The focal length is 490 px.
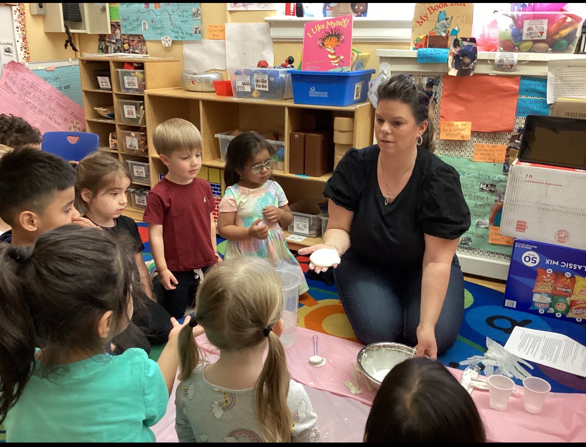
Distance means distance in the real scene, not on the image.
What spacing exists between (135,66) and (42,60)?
916 mm

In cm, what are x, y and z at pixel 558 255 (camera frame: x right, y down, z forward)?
(112, 13, 207)

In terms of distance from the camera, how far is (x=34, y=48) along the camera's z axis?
11.5 ft

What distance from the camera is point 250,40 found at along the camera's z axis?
117 inches

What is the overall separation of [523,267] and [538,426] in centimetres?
88

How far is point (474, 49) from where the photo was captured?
219cm

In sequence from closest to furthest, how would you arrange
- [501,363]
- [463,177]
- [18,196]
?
[18,196] < [501,363] < [463,177]

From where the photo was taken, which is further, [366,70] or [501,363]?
[366,70]

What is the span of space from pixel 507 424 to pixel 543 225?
100 cm

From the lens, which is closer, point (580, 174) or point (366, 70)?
point (580, 174)

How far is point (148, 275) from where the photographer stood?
2.14 meters

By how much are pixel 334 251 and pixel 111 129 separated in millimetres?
2633

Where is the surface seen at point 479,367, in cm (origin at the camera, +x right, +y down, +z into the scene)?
(66, 51, 174)

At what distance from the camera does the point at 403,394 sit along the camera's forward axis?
668 millimetres

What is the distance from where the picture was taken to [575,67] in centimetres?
207

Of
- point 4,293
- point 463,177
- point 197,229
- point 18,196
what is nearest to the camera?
point 4,293

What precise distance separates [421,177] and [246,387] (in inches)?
44.3

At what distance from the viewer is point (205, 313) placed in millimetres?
958

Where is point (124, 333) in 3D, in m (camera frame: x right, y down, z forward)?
(-0.50, 0.32, 1.45)

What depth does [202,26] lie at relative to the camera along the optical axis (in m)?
3.11

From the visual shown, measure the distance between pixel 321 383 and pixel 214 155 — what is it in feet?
5.94

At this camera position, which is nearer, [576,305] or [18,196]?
[18,196]

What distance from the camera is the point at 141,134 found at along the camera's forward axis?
10.6 ft
